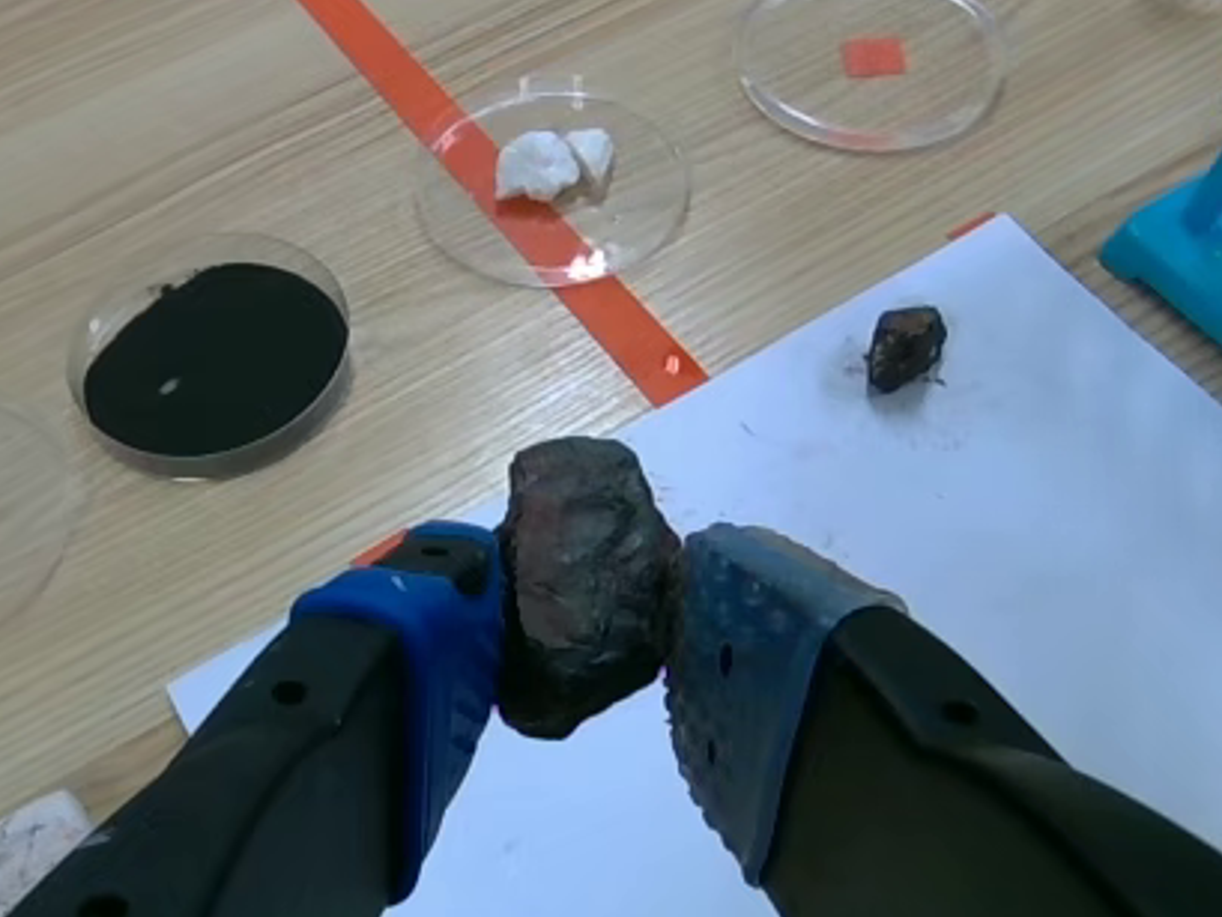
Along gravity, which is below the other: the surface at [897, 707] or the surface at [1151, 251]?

The surface at [1151, 251]

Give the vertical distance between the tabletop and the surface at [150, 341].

0 centimeters

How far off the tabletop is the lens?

29 centimeters

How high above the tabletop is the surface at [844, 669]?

18 centimeters

